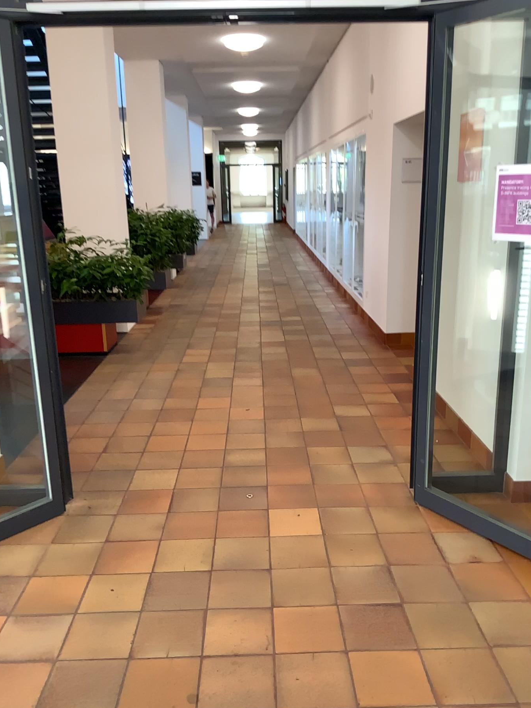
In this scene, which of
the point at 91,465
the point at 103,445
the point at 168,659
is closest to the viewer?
the point at 168,659

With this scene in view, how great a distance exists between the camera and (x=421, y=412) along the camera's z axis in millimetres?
3166

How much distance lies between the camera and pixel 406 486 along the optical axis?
131 inches

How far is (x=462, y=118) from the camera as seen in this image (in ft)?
12.2

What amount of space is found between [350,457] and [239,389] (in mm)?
1383

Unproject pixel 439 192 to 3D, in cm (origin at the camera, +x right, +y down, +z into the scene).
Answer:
(85, -79, 305)

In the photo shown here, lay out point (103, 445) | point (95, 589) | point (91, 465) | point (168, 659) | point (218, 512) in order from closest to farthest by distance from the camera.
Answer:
point (168, 659), point (95, 589), point (218, 512), point (91, 465), point (103, 445)

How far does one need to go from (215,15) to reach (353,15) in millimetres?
607

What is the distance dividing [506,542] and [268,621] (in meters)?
1.13

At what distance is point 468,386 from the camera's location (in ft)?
13.1

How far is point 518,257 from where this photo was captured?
2.87 meters

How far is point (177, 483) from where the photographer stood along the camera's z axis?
342 centimetres

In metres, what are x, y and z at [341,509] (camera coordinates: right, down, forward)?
(0.38, 0.77, 3.13)

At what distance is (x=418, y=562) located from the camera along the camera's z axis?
8.80 feet

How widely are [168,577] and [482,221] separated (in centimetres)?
269

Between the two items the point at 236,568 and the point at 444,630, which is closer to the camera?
the point at 444,630

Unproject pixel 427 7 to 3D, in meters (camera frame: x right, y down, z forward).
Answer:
(0.70, -1.50, 2.67)

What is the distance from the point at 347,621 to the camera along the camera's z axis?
7.67 ft

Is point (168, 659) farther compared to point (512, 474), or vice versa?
point (512, 474)

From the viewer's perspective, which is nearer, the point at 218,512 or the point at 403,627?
the point at 403,627

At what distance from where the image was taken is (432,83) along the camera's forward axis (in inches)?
109

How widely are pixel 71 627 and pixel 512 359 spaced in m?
2.27

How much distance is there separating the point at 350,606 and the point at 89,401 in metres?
2.85
